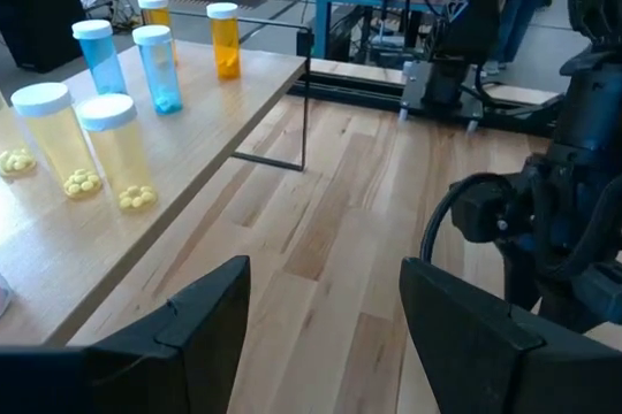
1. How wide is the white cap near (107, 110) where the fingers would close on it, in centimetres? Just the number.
2.5
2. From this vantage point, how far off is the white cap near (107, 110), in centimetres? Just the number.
17.8
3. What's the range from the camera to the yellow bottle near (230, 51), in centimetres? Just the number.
34.2
